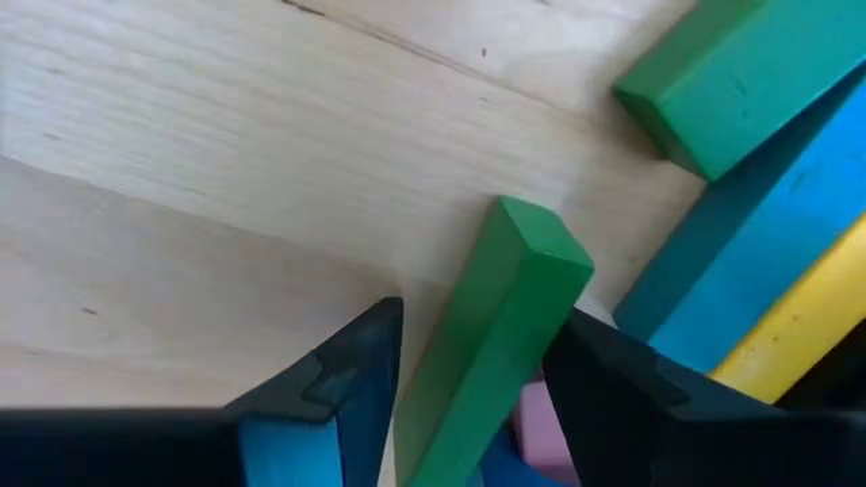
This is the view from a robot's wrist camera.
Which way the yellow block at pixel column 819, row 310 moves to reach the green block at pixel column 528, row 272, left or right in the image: left.
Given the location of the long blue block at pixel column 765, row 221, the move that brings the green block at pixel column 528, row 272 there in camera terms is 5.0 centimeters to the right, 1.0 centimeters up and 0.9 centimeters forward.
